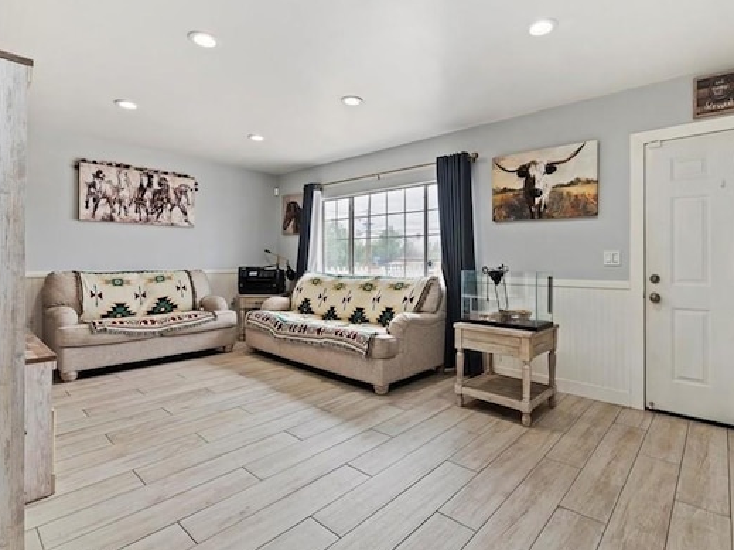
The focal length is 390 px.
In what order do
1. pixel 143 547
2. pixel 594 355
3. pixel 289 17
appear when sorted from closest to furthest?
pixel 143 547, pixel 289 17, pixel 594 355

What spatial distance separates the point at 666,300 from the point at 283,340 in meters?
3.21

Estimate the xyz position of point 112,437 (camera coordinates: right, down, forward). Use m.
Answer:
(-1.46, 0.94, 2.43)

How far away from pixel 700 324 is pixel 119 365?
4.83 metres

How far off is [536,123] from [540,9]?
4.57 feet

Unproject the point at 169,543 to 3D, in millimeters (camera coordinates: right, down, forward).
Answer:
(-723, 994, 1534)

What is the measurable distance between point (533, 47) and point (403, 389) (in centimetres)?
259

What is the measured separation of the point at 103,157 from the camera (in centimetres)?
442

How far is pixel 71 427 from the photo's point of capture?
258cm

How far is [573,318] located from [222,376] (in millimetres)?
3027

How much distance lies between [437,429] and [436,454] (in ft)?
1.08

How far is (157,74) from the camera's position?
9.06ft

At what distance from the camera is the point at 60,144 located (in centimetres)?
419

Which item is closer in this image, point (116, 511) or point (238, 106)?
point (116, 511)

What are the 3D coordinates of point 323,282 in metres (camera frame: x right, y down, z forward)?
(-0.49, 0.08, 4.62)

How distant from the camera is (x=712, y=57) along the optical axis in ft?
7.13

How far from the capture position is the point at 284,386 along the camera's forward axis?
333cm

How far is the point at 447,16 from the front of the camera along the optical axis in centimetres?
194

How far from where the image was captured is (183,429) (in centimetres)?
253

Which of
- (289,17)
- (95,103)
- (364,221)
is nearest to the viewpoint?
(289,17)

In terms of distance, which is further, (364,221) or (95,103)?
(364,221)

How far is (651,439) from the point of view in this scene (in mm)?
2212

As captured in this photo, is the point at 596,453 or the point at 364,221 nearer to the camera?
the point at 596,453
